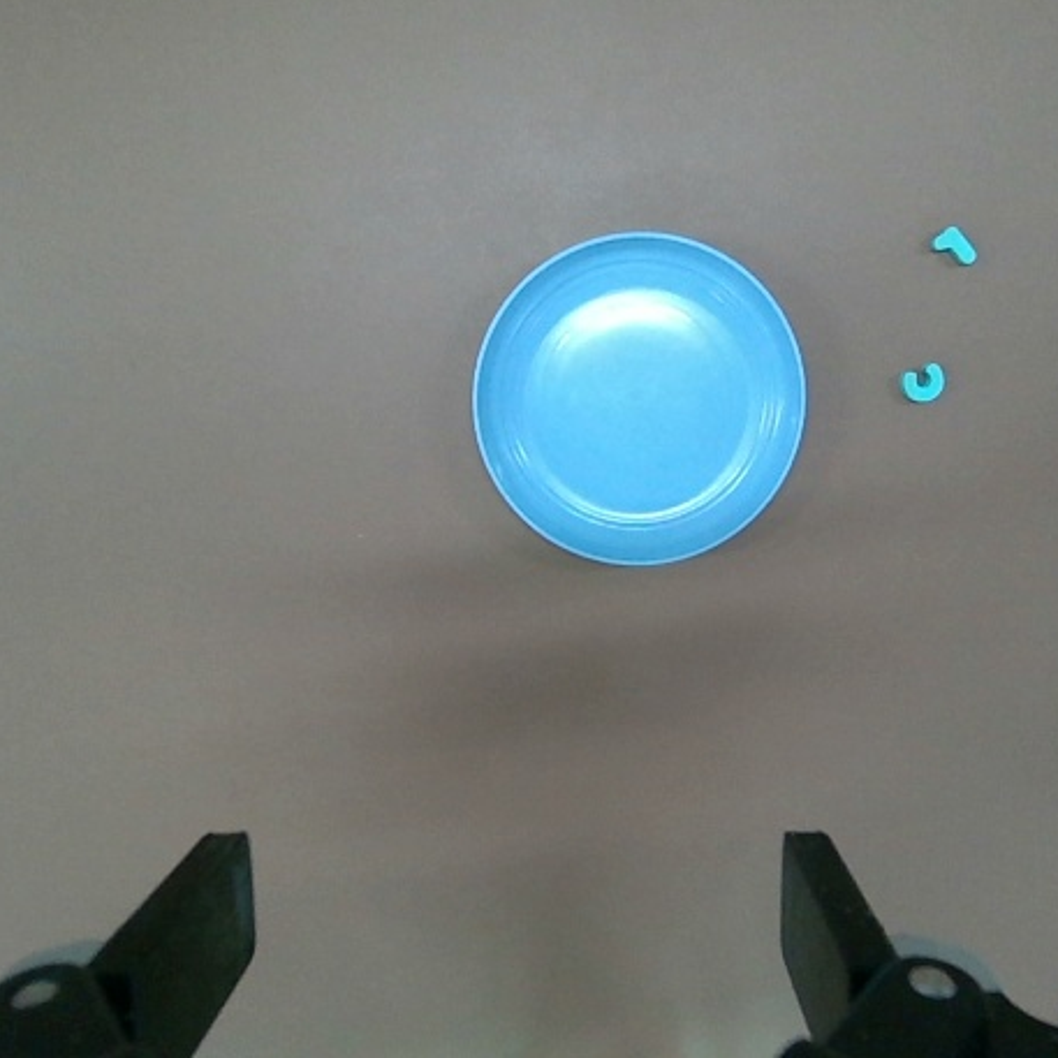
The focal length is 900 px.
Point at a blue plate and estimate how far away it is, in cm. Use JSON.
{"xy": [640, 397], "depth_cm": 54.8}
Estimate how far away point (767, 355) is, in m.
0.536
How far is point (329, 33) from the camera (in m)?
0.516
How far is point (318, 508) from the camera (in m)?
0.569
